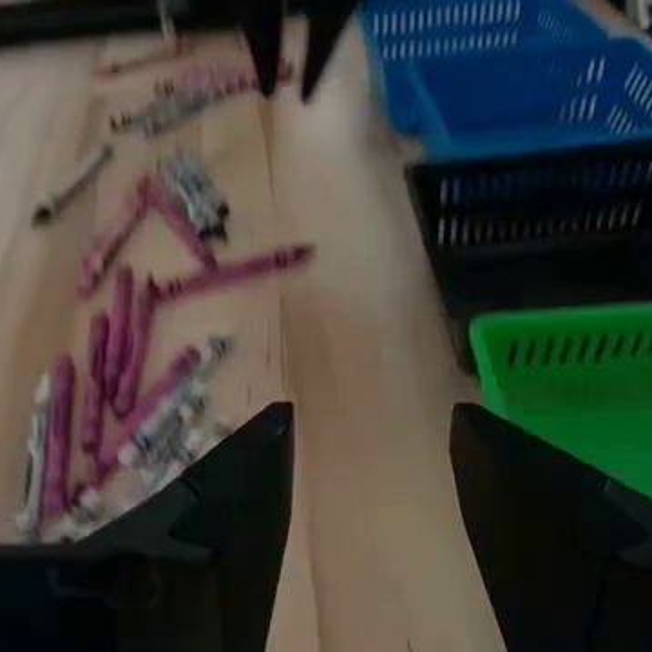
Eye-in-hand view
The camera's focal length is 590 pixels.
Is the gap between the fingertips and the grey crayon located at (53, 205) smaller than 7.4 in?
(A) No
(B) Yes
(A)
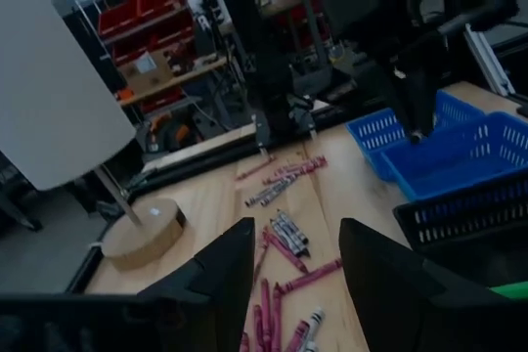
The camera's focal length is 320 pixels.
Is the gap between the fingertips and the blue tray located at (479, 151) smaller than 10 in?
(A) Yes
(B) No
(B)
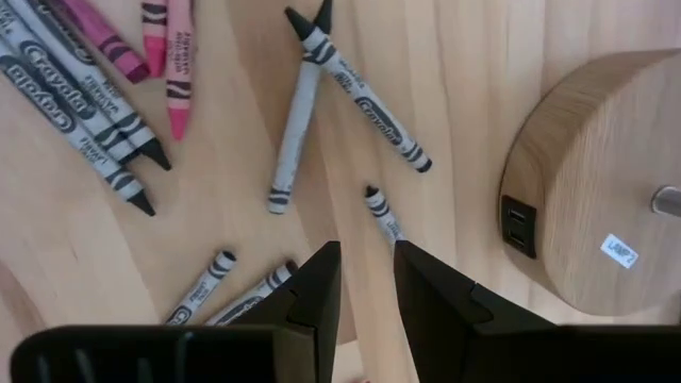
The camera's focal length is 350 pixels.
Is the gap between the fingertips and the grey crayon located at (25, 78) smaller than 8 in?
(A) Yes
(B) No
(A)
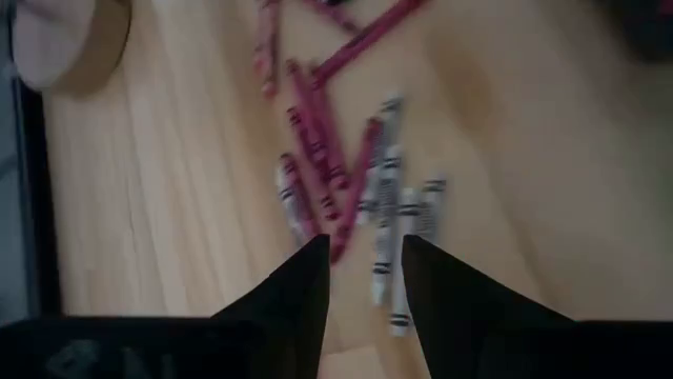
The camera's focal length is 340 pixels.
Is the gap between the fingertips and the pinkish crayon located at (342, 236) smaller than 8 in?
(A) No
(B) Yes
(B)
